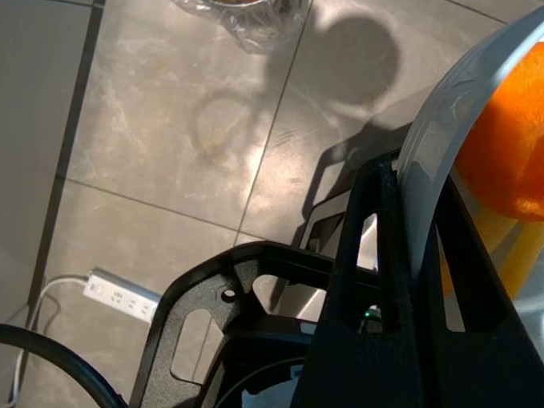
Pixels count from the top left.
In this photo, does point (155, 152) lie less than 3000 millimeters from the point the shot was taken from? Yes
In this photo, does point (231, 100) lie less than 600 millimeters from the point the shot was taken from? No
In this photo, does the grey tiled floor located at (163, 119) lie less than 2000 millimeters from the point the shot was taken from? Yes
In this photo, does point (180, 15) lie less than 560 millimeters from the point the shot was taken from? No
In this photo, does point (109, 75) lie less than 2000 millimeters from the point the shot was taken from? Yes
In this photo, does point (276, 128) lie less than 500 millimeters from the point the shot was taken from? No
